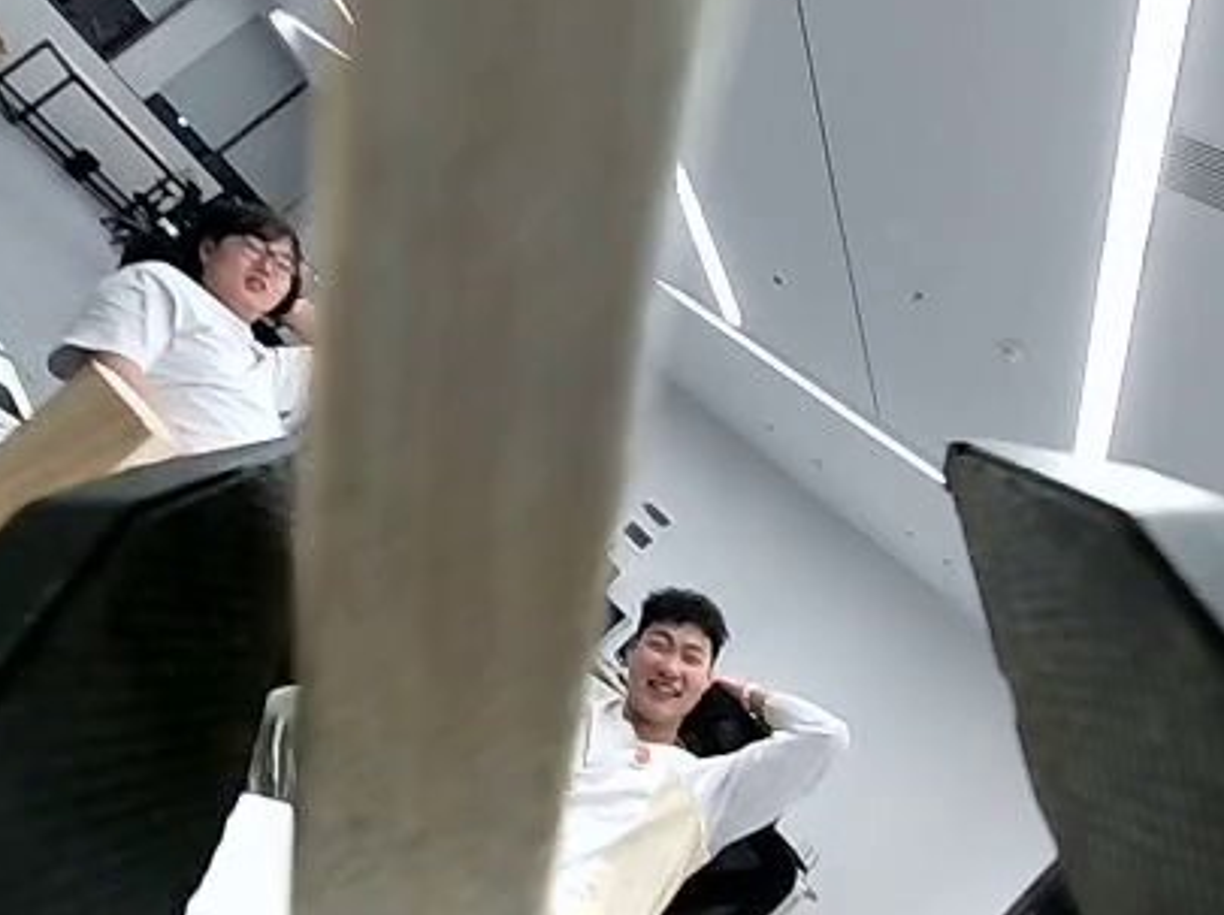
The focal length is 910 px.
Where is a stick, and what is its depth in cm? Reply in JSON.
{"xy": [494, 158], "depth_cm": 6.2}
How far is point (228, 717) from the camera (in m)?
0.08
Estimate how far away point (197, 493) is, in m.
0.07
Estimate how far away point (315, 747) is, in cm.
7.6
